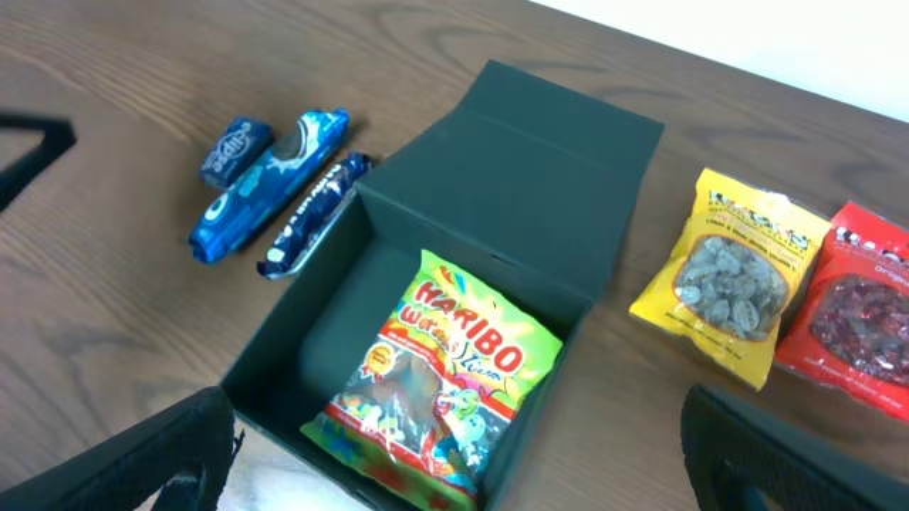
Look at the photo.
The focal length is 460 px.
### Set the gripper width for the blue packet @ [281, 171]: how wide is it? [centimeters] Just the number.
4

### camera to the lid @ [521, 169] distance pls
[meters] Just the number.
0.42

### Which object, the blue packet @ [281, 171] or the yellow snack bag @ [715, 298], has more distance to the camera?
blue packet

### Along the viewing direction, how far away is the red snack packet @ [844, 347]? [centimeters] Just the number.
34

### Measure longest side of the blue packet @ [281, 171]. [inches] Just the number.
7

